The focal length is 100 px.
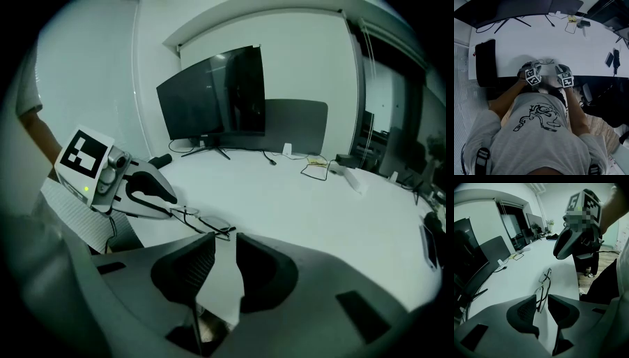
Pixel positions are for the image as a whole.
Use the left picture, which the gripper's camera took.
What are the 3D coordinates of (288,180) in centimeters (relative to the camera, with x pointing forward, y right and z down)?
(30.5, 20.1, -0.1)

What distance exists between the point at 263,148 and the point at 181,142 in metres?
0.655

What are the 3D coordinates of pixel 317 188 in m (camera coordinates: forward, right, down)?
(0.250, 0.271, 0.024)

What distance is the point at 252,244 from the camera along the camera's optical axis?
3.24 inches

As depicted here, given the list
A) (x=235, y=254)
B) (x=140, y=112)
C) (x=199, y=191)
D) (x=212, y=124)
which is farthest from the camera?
(x=140, y=112)

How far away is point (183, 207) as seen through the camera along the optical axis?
26.1 cm

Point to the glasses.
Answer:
(202,222)

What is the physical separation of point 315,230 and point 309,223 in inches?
0.71

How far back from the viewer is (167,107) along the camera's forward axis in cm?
54.1

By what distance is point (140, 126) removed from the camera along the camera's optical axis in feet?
2.145

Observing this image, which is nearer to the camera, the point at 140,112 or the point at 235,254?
the point at 235,254

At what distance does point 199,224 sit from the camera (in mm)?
211

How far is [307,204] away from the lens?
0.685 ft

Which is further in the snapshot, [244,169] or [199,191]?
[244,169]

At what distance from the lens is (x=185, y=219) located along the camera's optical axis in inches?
8.93

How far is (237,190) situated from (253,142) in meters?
0.369

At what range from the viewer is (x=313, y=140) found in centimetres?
38.2

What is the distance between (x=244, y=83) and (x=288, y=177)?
39.2cm
